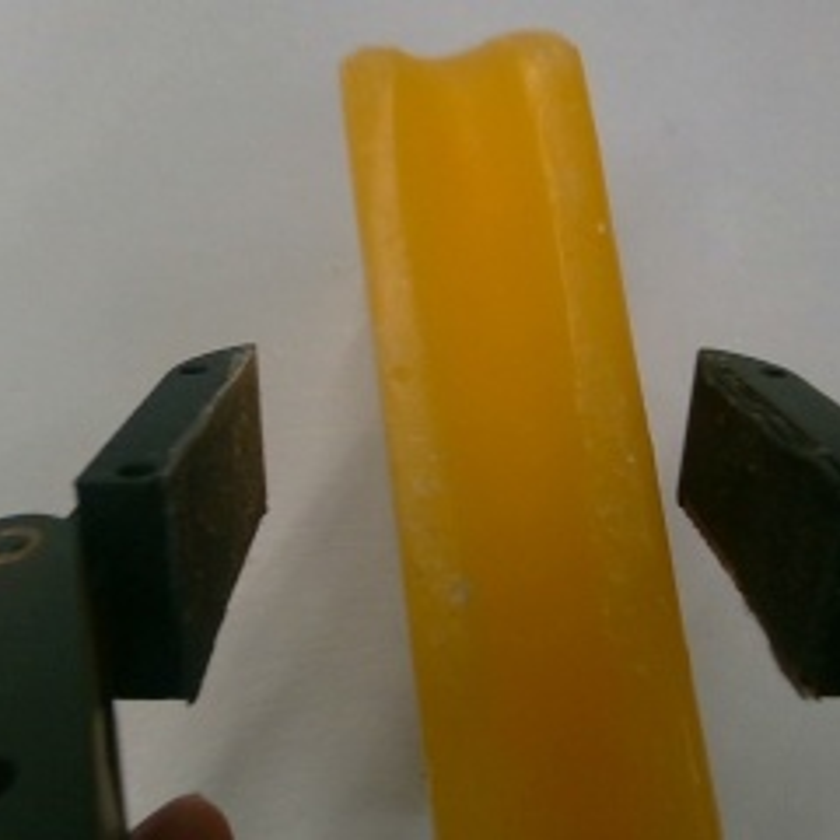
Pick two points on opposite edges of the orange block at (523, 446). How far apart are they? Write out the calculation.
Actual span ≈ 3.0 cm
Endpoints: (389, 466), (646, 429)
Span in the image = sqrt((646 - 389)^2 + (466 - 429)^2) = 260 px
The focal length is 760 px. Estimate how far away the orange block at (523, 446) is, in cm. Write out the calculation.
Distance = focal length * actual span / span in the image = 760 * 3.0 / 260 = 8.8 cm
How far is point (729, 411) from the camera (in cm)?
9.3
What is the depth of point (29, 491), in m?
0.147
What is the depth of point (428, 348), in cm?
8.8
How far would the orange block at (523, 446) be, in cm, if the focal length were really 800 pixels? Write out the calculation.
Distance = focal length * actual span / span in the image = 800 * 3.0 / 260 = 9.2 cm
